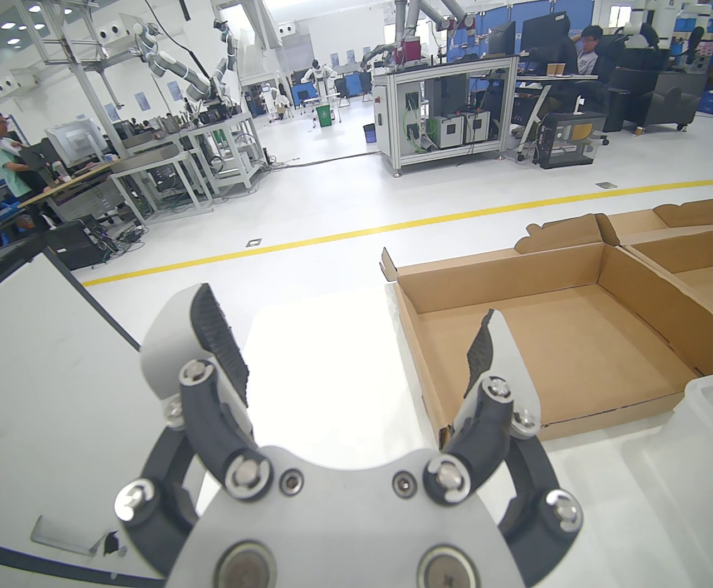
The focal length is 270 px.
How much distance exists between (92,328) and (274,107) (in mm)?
6988

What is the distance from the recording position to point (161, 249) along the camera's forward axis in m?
2.564

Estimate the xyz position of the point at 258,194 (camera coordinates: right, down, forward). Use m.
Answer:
(-1.092, -1.271, 3.250)

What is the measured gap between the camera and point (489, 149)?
9.051ft

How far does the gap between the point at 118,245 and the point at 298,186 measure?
2.125 m

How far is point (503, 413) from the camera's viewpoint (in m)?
0.074

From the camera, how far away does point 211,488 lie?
0.892 ft

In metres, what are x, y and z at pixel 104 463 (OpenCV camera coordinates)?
(-0.411, 0.280, 0.417)

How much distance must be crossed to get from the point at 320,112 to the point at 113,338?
21.143 ft

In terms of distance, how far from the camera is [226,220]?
9.290 feet

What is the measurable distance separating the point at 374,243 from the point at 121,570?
1.879m

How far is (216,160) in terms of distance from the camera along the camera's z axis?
11.434 feet

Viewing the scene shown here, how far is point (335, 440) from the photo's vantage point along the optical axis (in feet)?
0.971

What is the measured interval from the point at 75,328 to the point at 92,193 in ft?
12.455

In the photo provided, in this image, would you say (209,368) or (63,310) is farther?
(63,310)

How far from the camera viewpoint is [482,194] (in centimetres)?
224.8

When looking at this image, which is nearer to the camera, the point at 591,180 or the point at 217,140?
the point at 591,180

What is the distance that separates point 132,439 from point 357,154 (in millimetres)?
4044

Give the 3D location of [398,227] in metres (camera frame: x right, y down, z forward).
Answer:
(0.398, -0.549, 2.077)

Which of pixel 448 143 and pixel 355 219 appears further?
pixel 448 143

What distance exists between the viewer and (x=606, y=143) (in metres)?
2.729

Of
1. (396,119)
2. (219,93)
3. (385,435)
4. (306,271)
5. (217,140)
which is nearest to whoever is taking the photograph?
(385,435)

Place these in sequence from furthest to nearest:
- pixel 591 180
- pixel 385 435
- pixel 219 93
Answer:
pixel 219 93
pixel 591 180
pixel 385 435
